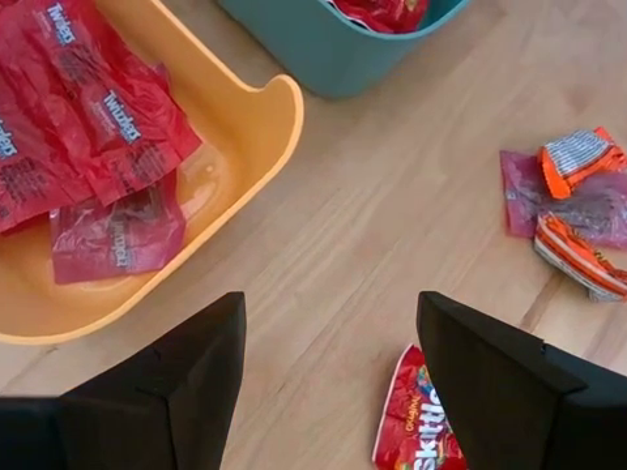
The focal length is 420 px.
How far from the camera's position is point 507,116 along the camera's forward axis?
306mm

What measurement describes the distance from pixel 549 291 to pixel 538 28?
0.674 feet

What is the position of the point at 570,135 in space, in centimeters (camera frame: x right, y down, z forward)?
(17.8, -6.9, 30.2)

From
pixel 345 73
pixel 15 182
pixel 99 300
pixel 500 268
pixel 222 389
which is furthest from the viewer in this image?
pixel 500 268

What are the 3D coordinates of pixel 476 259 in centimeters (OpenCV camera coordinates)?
(10.2, 1.5, 27.3)

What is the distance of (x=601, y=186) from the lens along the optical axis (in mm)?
313

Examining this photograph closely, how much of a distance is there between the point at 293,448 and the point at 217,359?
15.8 cm

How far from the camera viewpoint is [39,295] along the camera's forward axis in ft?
0.606

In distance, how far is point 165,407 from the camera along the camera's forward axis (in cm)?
6.0

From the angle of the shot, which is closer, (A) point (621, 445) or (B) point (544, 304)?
(A) point (621, 445)

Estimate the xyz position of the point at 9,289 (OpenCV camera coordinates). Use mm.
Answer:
(-125, 22, 166)

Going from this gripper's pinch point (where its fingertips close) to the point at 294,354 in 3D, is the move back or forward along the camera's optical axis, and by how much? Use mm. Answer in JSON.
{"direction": "forward", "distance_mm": 117}

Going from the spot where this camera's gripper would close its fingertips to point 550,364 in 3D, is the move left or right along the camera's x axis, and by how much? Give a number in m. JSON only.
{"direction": "right", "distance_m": 0.033}

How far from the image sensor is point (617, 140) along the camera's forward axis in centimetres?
33.3

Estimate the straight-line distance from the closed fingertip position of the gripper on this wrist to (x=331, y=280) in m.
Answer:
0.132

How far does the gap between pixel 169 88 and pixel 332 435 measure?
0.205 meters

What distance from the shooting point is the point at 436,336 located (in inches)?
3.66

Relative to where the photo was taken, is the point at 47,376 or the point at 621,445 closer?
the point at 621,445

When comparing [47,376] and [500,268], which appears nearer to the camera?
[47,376]

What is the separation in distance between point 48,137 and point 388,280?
0.191 metres

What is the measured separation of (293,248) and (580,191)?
213 millimetres

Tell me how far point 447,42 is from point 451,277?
16.8cm

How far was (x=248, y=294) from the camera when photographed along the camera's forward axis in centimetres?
22.6

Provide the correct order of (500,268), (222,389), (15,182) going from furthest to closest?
(500,268) > (15,182) > (222,389)

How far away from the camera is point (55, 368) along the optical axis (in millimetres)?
192

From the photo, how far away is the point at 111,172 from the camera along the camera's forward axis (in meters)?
0.189

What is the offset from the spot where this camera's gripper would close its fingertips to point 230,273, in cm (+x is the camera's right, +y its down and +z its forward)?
(-4.9, 0.0, 11.6)
